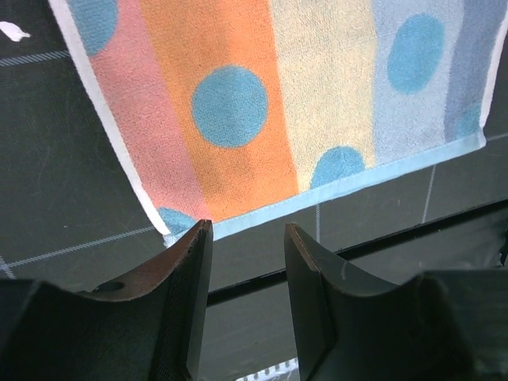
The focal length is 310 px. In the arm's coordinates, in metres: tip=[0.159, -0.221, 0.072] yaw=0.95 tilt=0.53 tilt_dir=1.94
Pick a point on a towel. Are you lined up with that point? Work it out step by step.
Towel: at (248, 113)
Going straight down, the gripper lands at: (223, 187)
Error right in the picture ≈ 0.017 m
Error up in the picture ≈ 0.044 m
Picture right, in the arm's axes = (cos(yaw), sin(yaw)) = (cos(0.95), sin(0.95)) = (0.582, 0.813)
Picture up, in the arm's axes = (-sin(yaw), cos(yaw)) = (-0.813, 0.582)
Move = error right · picture right + error up · picture up = 0.017 · (0.582, 0.813) + 0.044 · (-0.813, 0.582) = (-0.026, 0.039) m
Goal = tip + move = (0.159, -0.221) + (-0.026, 0.039) = (0.133, -0.182) m
Distance to move = √((-0.026)² + 0.039²) = 0.047 m
Lined up (within 0.02 m)? 0.047 ≥ 0.02, so no
